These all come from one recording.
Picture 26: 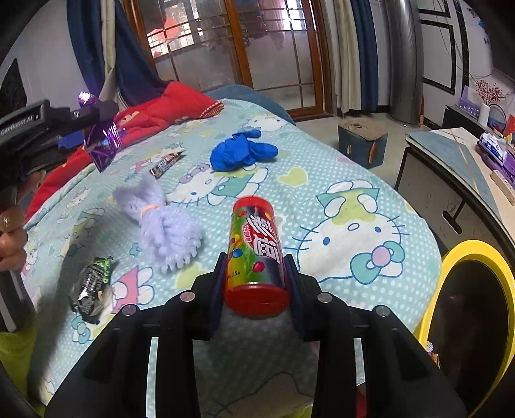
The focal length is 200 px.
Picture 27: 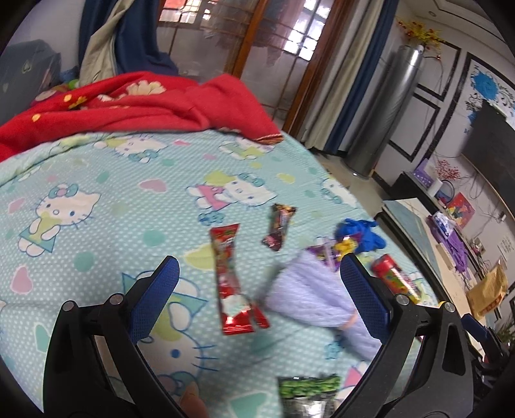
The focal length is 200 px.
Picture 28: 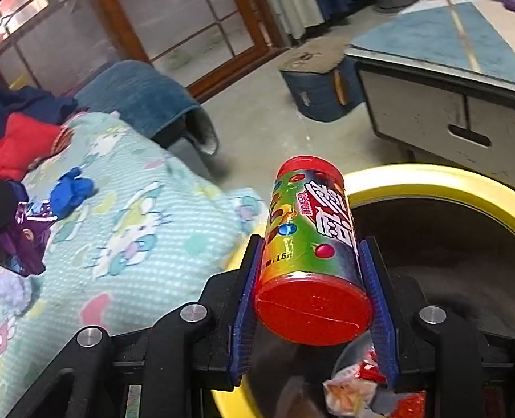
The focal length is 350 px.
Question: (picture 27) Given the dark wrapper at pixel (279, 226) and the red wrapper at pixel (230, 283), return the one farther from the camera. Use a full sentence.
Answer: Of the dark wrapper at pixel (279, 226) and the red wrapper at pixel (230, 283), the one farther from the camera is the dark wrapper.

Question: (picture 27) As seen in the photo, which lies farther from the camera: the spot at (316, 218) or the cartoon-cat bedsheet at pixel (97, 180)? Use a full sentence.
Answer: Of the spot at (316, 218) and the cartoon-cat bedsheet at pixel (97, 180), the more distant from the viewpoint is the spot at (316, 218).

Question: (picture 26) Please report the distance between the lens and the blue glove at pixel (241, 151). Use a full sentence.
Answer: Judging by eye, the blue glove at pixel (241, 151) is 23.5 cm from the camera.

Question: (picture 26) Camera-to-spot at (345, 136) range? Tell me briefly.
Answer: The depth of the spot at (345, 136) is 105.7 cm.

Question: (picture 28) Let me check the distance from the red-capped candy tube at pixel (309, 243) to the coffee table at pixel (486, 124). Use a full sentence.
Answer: In the real scene, the red-capped candy tube at pixel (309, 243) and the coffee table at pixel (486, 124) are separated by 60.7 cm, point to point.

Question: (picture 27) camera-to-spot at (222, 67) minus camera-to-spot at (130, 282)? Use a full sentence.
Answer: The camera's distance to the spot at (222, 67) is greater than its distance to the spot at (130, 282) by 122.2 cm.

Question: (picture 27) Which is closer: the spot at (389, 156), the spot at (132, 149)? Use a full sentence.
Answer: Depth-wise, of the spot at (389, 156) and the spot at (132, 149), the nearer is the spot at (132, 149).

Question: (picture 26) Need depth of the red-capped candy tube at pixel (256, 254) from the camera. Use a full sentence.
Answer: The z-distance from the camera to the red-capped candy tube at pixel (256, 254) is 10.3 cm.

